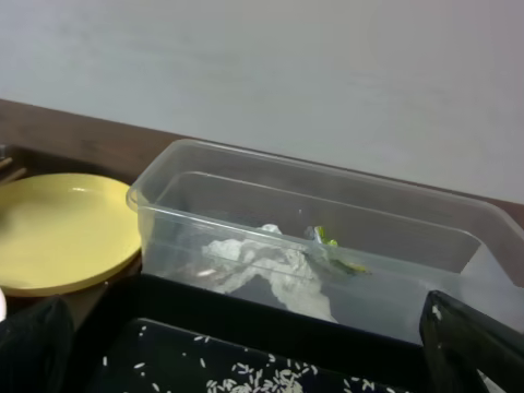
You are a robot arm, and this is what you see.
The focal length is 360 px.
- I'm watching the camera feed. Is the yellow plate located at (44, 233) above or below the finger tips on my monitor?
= above
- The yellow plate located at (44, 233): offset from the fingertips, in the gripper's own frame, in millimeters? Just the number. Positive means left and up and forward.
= [+197, -110, +232]
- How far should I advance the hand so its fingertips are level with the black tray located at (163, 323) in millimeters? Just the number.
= 142
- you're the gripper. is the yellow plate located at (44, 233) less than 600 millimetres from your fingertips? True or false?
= true
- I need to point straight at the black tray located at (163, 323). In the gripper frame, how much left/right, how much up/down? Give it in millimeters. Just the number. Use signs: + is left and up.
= [+62, -140]
